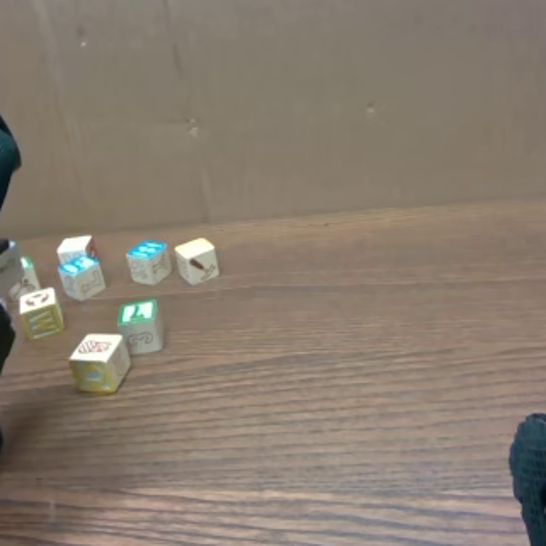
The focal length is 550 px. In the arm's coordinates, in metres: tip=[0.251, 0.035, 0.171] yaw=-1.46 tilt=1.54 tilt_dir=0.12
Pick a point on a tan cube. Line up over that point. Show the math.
Tan cube: pixel (101, 361)
Going straight down, the gripper lands: below the picture
Error right in the picture: about -0.131 m
Error up in the picture: about 0.239 m
Picture right, in the arm's axes = (cos(yaw), sin(yaw)) = (cos(-1.46), sin(-1.46)) = (0.111, -0.994)
Picture up, in the arm's axes = (-sin(yaw), cos(yaw)) = (0.994, 0.111)
Move = error right * picture right + error up * picture up = -0.131 * (0.111, -0.994) + 0.239 * (0.994, 0.111) = (0.223, 0.157) m
New position = tip + move = (0.251, 0.035) + (0.223, 0.157) = (0.474, 0.192) m
Distance to move = sqrt(0.223^2 + 0.157^2) = 0.273 m
Lined up already (within 0.02 m)? 0.273 >= 0.02, so no
